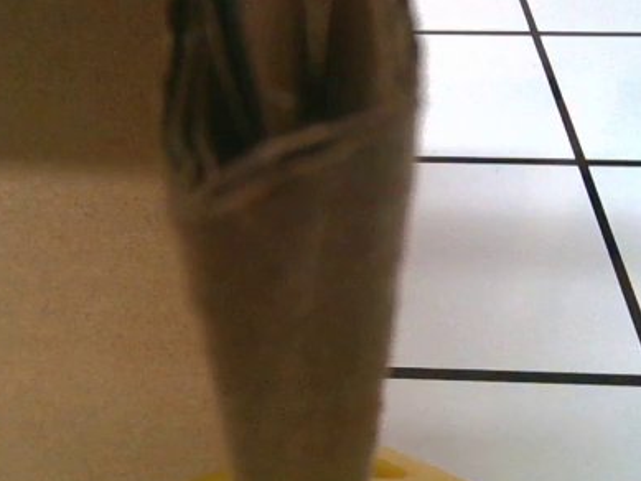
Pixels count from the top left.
* **camera-to-point (521, 308) distance:** 0.21 m.
* **distance point (9, 119) to point (541, 328):** 0.17 m.
* **depth margin point (541, 328) over point (32, 191):** 0.12 m.
* **depth to point (602, 443):** 0.18 m.
